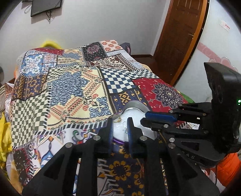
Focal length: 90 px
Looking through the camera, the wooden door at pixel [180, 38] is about 44.2 inches away.
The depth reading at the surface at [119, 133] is 6.5 inches.
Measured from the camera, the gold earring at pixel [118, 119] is 7.2 inches away.
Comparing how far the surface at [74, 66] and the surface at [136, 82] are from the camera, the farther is the surface at [74, 66].
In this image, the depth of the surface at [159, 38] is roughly 62.7 inches.
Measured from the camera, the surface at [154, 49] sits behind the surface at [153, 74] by 56.9 inches.
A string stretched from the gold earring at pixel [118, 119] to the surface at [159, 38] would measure 82.7 inches.
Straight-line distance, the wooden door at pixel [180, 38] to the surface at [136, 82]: 64.6 inches.
